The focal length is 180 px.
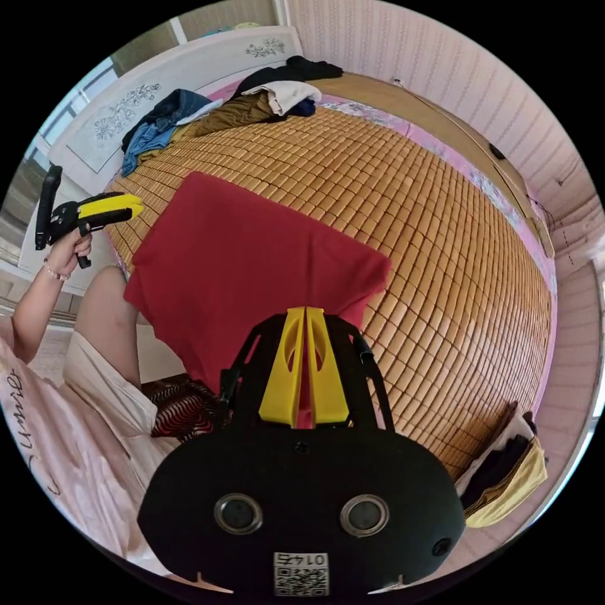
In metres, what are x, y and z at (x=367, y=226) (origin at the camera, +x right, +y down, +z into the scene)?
(0.119, -0.151, 0.296)

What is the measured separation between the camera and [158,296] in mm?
277

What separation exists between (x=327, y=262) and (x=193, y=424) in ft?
1.544

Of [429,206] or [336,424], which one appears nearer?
[336,424]

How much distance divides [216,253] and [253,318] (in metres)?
0.132

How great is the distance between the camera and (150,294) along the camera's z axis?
0.279 meters

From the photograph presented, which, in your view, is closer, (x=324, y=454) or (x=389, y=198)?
(x=324, y=454)

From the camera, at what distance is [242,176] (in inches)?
12.83

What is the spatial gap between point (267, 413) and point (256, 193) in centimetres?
38.8

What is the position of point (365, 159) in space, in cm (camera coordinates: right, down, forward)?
(15.1, -36.1, 32.5)

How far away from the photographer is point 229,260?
0.265 meters

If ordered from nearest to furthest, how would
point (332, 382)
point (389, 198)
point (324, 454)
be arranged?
point (324, 454), point (332, 382), point (389, 198)

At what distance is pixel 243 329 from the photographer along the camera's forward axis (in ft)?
0.830

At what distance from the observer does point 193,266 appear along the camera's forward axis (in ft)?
0.899

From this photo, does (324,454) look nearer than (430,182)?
Yes

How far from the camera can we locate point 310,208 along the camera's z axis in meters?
0.305

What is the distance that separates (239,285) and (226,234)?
99 millimetres

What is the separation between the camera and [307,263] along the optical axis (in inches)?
9.78

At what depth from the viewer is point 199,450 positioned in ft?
0.131

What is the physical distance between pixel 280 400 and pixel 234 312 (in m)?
0.218

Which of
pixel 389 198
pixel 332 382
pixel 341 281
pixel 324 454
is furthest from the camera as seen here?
pixel 389 198

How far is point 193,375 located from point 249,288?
0.186 metres

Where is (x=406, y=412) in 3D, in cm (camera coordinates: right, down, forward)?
(17.9, 18.0, 24.4)
